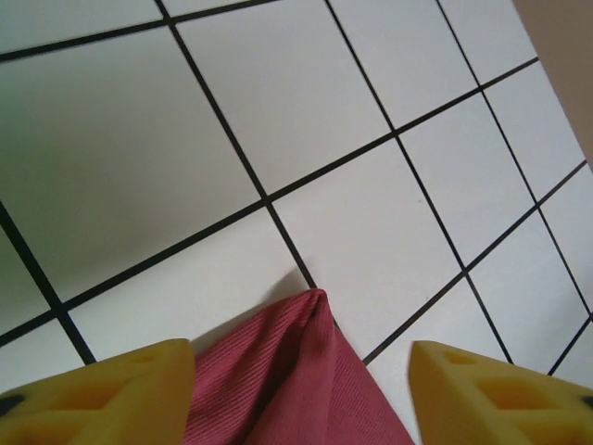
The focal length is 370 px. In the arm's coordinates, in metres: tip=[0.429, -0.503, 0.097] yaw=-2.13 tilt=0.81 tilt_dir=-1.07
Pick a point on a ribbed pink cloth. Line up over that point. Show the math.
Ribbed pink cloth: pixel (283, 380)
Where the gripper would land: (220, 336)
Gap right in the picture: about 0.029 m
Gap up in the picture: about -0.020 m
Picture right, in the arm's axes = (cos(yaw), sin(yaw)) = (cos(-2.13), sin(-2.13)) = (-0.531, -0.848)
Picture up, in the arm's axes = (-sin(yaw), cos(yaw)) = (0.848, -0.531)
Move = gap right * picture right + gap up * picture up = 0.029 * (-0.531, -0.848) + (-0.020) * (0.848, -0.531) = (-0.032, -0.014) m
Target = tip + move = (0.429, -0.503) + (-0.032, -0.014) = (0.397, -0.517) m
Length of the move = sqrt((-0.032)^2 + (-0.014)^2) = 0.035 m
Already lined up (within 0.02 m)? 0.035 >= 0.02, so no
